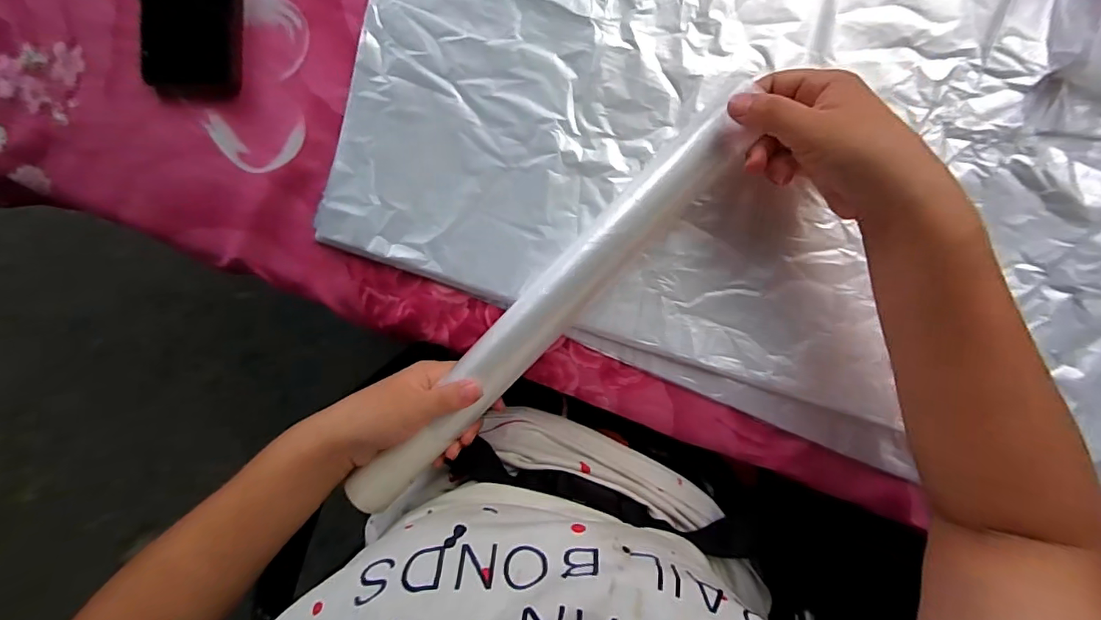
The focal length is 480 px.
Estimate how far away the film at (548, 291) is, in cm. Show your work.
Edges: (348, 495), (755, 88)
Actual size ≈ 40.9 cm
Size in the image = √((755 − 348)² + (495 − 88)²) = 576 px
Depth = focal length × actual size / size in the image = 480 × 40.9 / 576 = 34.1 cm
